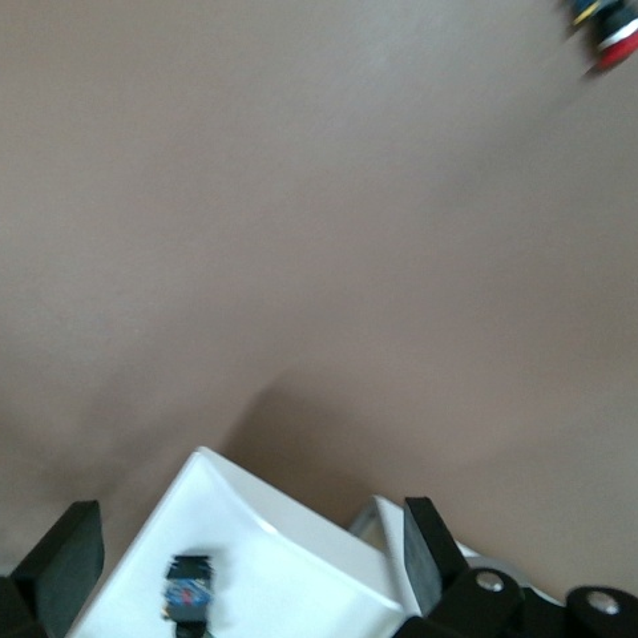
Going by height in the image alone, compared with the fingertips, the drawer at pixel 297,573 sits lower.
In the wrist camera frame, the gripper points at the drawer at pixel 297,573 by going down.
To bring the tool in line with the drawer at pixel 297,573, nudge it right.
